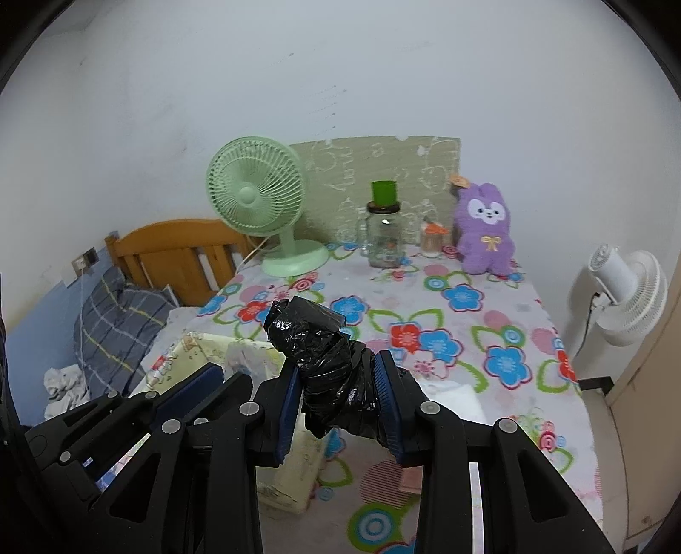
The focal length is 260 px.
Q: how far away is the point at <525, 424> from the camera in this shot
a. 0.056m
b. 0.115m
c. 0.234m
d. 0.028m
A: c
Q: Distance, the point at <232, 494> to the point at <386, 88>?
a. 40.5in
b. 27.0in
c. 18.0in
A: b
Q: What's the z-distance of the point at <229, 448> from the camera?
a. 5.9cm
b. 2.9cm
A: a
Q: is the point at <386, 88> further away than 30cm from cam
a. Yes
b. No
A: a
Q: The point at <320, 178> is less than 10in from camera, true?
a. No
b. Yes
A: a
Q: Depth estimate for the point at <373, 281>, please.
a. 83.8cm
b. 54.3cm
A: b
